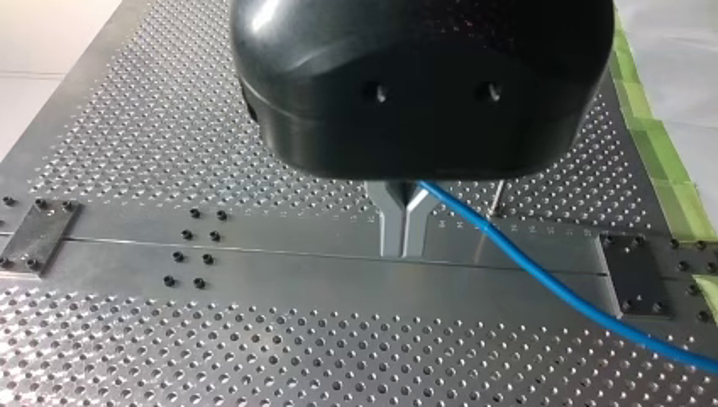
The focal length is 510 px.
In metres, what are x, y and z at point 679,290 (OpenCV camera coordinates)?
(0.320, 0.072, 0.525)

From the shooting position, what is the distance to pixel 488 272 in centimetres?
53.5

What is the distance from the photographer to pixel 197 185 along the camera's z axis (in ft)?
1.989

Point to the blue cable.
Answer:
(546, 280)

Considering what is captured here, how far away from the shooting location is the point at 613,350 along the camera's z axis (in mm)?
480

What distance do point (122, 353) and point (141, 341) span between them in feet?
0.059

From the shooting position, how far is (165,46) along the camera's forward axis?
796 millimetres

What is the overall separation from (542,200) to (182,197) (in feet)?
1.371

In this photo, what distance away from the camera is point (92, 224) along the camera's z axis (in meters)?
0.564

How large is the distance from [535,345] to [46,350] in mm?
449

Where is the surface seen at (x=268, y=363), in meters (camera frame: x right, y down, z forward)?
(-0.087, 0.130, 0.464)

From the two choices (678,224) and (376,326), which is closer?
(376,326)

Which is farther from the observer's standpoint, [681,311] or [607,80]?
[607,80]

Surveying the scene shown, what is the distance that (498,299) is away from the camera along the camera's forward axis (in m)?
0.514

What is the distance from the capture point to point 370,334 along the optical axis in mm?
485

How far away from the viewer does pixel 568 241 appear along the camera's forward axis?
56.4 cm

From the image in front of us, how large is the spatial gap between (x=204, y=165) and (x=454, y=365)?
0.377 meters

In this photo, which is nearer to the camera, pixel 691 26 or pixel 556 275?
pixel 556 275
